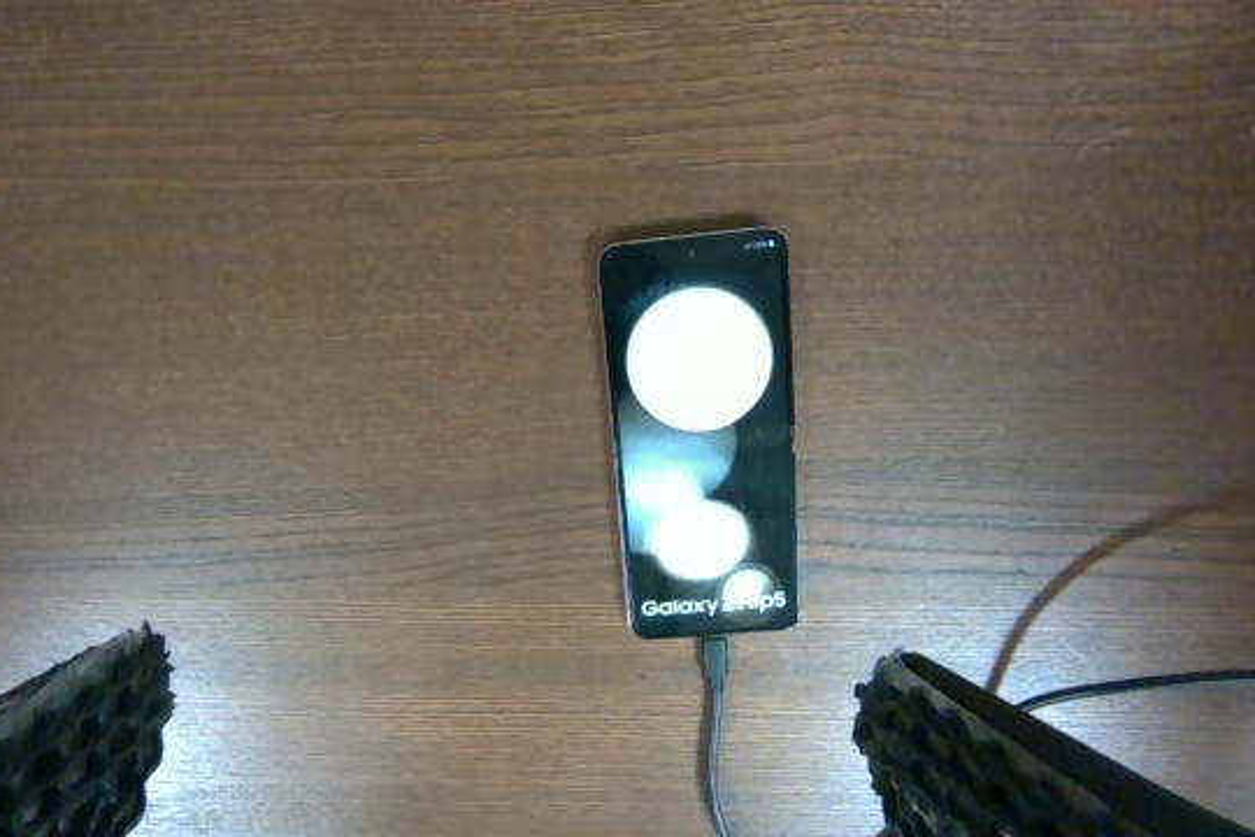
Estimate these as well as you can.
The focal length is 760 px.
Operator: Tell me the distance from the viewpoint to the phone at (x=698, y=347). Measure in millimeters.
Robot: 294
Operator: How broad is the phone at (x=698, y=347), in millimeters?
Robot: 71
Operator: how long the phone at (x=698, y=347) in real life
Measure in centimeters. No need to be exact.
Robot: 16
